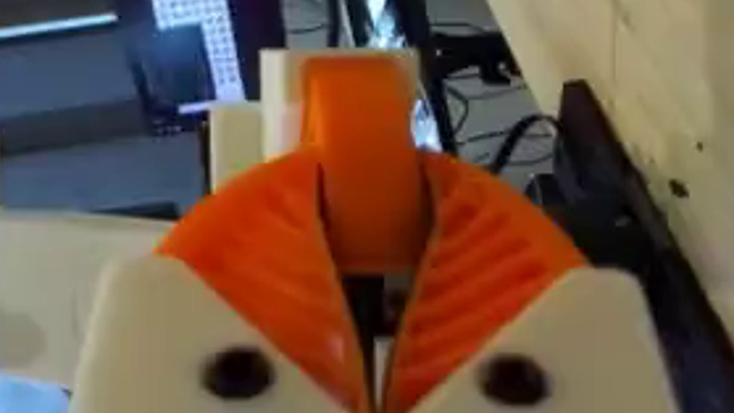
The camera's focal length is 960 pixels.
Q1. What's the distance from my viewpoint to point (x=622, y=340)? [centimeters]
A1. 14.3 centimeters, roughly.

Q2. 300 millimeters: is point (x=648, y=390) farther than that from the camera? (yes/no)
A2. No.

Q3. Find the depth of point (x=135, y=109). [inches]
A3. The camera is 120.9 inches from point (x=135, y=109).

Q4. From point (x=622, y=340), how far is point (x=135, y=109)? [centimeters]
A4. 304.8 centimeters or so.

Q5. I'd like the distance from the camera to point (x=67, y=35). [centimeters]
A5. Somewhere near 324.6 centimeters.

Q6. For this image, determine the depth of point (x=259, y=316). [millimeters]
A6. Point (x=259, y=316) sits about 158 millimeters away.

